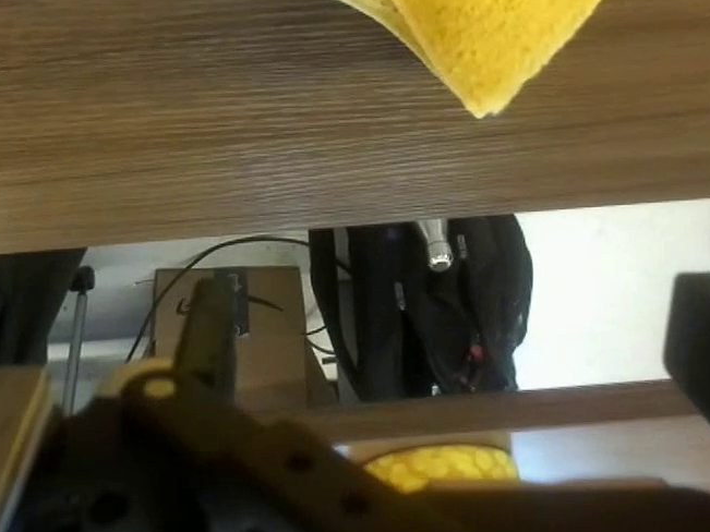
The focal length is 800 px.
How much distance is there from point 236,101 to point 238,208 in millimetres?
69

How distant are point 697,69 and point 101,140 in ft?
0.793

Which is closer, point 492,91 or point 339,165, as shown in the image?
point 492,91

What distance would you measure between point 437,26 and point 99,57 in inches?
4.92

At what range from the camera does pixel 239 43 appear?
11.36 inches

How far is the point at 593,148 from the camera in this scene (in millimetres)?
356

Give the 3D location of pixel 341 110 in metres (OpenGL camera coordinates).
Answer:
(-0.005, 0.063, -0.322)

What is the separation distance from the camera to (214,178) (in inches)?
13.78

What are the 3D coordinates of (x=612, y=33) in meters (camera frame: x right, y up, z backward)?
(0.096, 0.087, -0.299)

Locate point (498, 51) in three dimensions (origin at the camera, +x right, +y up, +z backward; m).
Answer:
(0.048, 0.071, -0.264)

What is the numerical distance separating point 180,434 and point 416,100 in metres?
0.241

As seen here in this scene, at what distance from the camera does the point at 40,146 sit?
1.064 feet

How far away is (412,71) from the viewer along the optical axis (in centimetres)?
30.8

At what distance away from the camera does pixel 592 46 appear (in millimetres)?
304

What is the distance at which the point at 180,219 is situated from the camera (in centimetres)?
37.3

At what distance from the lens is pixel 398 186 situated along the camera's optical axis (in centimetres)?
36.7

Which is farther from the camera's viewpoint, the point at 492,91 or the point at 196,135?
the point at 196,135

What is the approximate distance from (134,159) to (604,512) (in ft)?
0.924

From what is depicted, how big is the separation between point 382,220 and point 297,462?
297 mm

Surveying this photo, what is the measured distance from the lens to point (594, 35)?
0.980 feet
